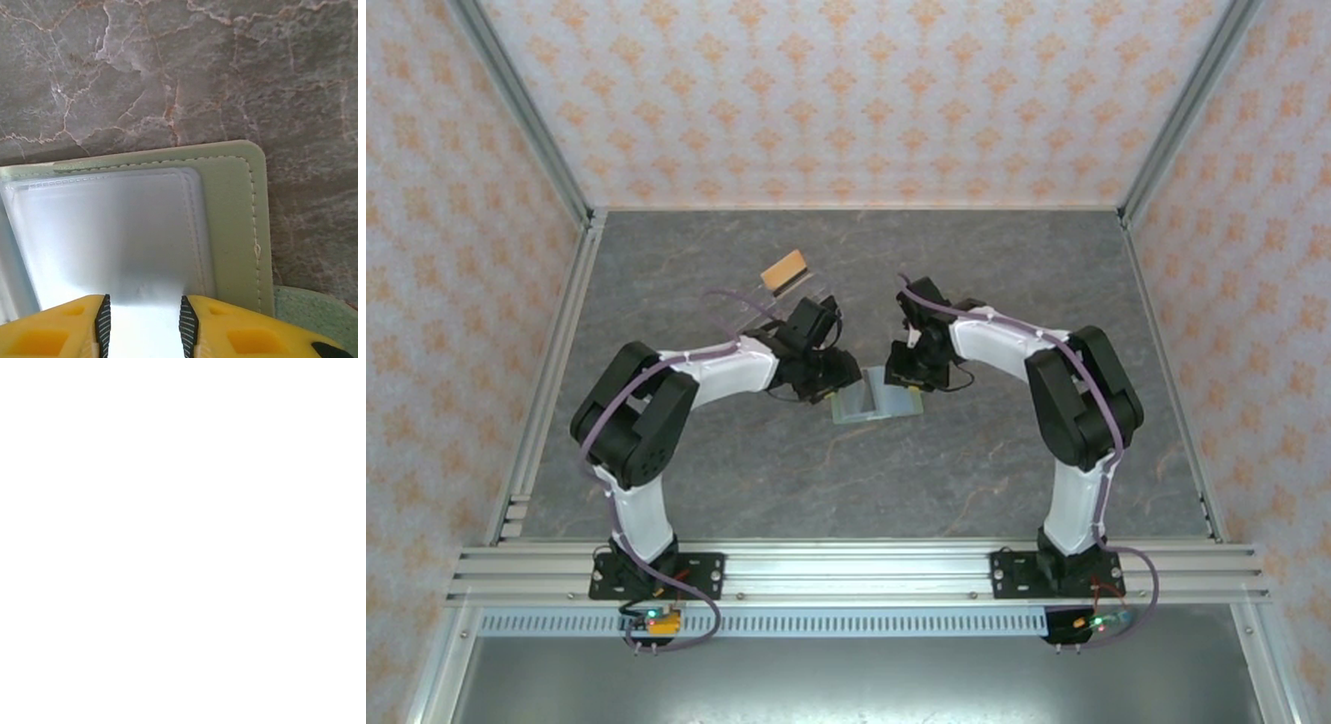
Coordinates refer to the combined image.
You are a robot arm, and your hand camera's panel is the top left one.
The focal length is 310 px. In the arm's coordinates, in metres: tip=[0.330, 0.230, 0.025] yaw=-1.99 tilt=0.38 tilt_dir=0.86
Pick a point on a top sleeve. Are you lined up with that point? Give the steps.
Top sleeve: pixel (103, 233)
Going straight down, the gripper lands at: (153, 298)
Gap right in the image ≈ -0.016 m
Gap up in the image ≈ 0.019 m
Image right, in the arm's axes = (cos(yaw), sin(yaw)) = (cos(-1.99), sin(-1.99)) = (-0.407, -0.913)
Image up, in the arm's axes = (-sin(yaw), cos(yaw)) = (0.913, -0.407)
Move = gap right × image right + gap up × image up = -0.016 × (-0.407, -0.913) + 0.019 × (0.913, -0.407) = (0.024, 0.007) m
Target = tip + move = (0.330, 0.230) + (0.024, 0.007) = (0.354, 0.237) m
Distance to move = √(0.024² + 0.007²) = 0.025 m
Lined up (within 0.02 m)? 0.025 ≥ 0.02, so no
